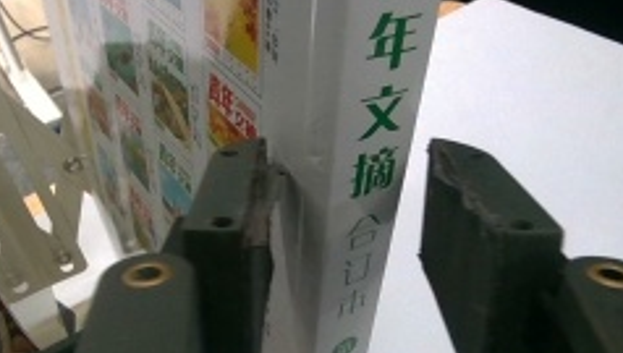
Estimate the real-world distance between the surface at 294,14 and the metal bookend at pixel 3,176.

It's about 22.1 cm.

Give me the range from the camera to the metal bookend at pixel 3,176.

I'd say 26.2 cm.

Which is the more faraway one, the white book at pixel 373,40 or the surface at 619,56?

The surface at 619,56 lies farther out.

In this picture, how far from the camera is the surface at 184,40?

The depth is 14.9 cm.

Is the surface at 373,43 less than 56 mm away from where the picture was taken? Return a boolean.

false

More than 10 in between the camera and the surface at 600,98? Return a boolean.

true

